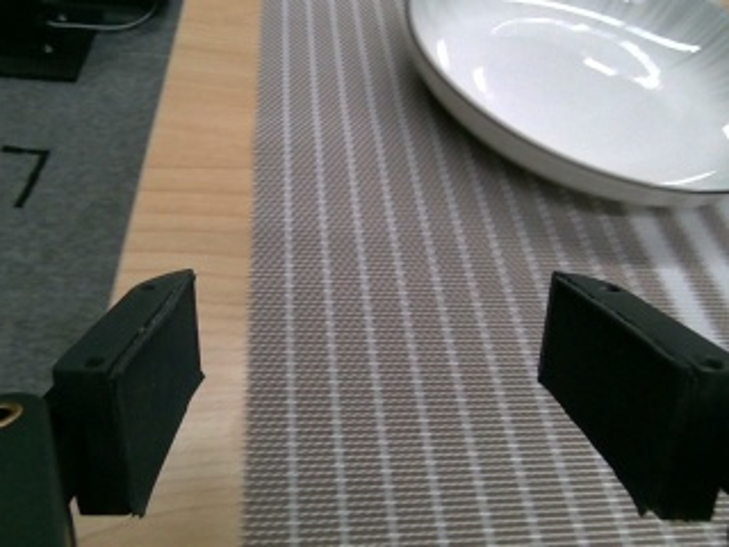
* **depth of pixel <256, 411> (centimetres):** 14
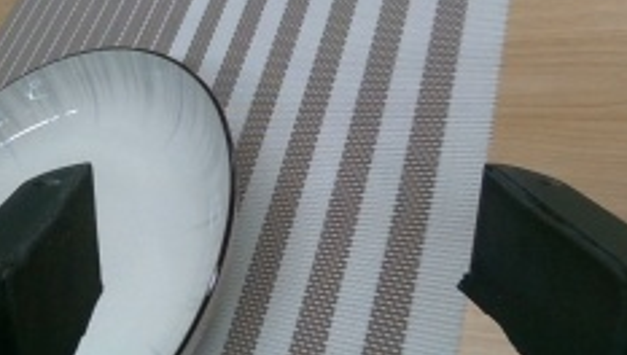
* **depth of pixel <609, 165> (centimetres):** 18
